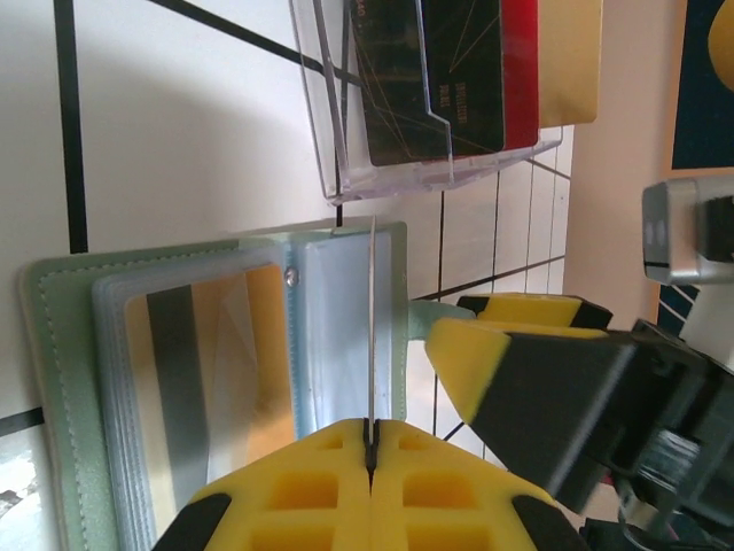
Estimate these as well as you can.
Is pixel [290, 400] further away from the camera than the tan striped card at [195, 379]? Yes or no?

Yes.

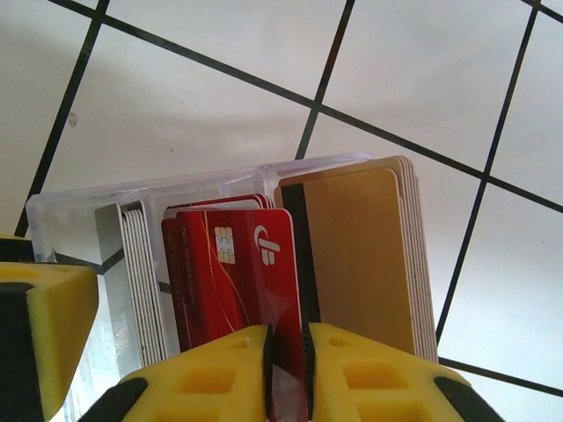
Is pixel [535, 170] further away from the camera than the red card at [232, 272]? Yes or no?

Yes.

